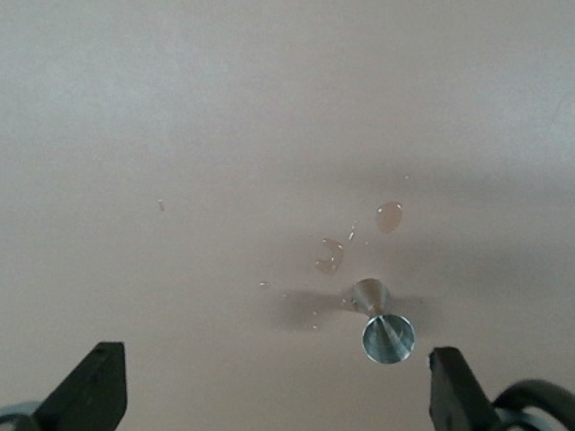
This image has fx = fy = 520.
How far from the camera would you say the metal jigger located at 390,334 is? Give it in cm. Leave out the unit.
48

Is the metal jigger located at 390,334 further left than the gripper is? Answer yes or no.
No

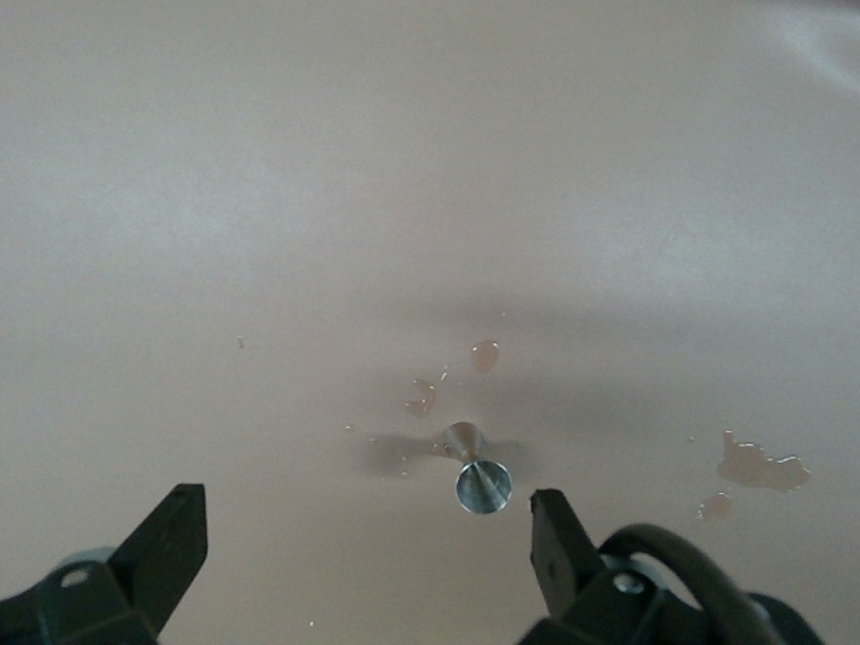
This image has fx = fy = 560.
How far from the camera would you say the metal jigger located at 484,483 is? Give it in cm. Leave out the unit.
48

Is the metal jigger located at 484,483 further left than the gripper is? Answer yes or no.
No

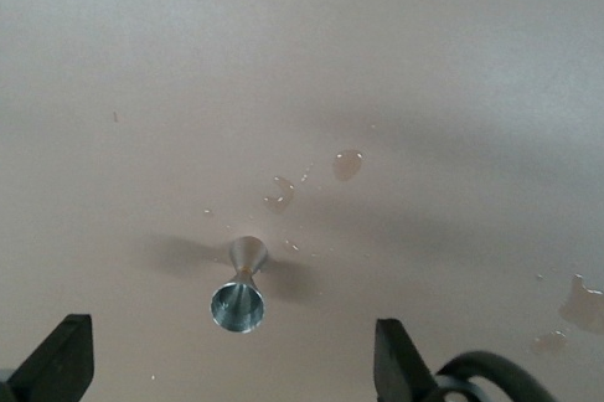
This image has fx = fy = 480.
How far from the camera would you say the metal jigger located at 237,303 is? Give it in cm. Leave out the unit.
43

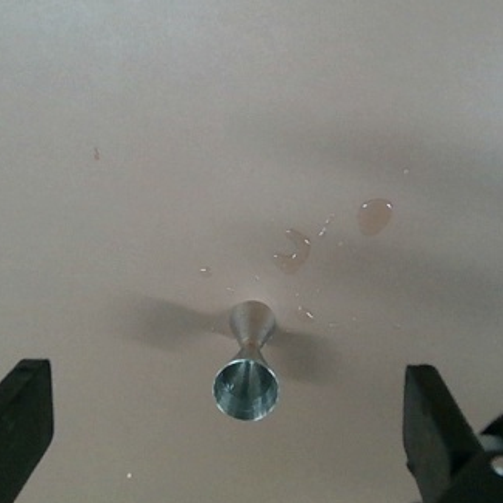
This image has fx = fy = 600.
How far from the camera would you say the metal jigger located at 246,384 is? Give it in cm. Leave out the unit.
44

